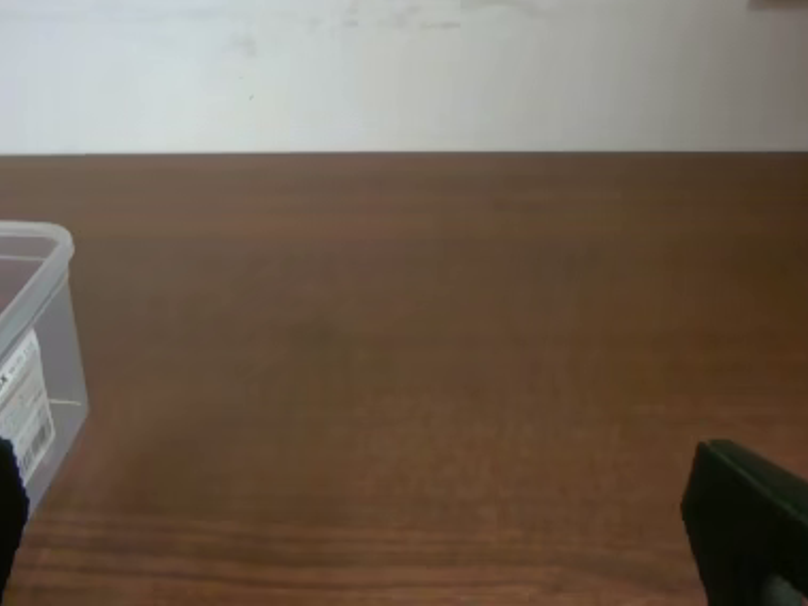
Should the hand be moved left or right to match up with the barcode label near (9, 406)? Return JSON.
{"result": "left"}
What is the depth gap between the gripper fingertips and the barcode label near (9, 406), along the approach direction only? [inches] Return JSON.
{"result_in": 5.2}
